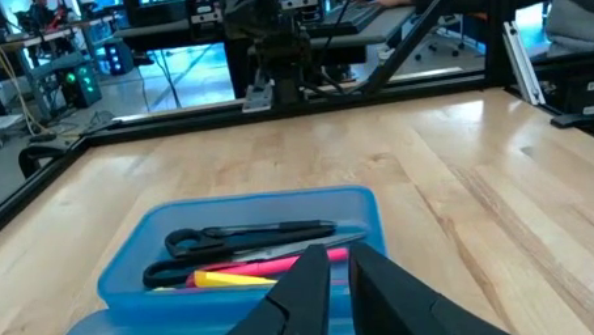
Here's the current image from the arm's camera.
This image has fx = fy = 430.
[INFO] farther item, pixel (223, 118) vs pixel (158, 41): pixel (158, 41)
[INFO] measured depth of pixel (257, 253) (cm): 36.0
[INFO] closer one (pixel (419, 90), pixel (237, 46)): pixel (419, 90)
[INFO] pixel (124, 174)/pixel (114, 127) closer to camera: pixel (124, 174)
[INFO] direct distance pixel (419, 90)–pixel (158, 41) (cm): 77.6
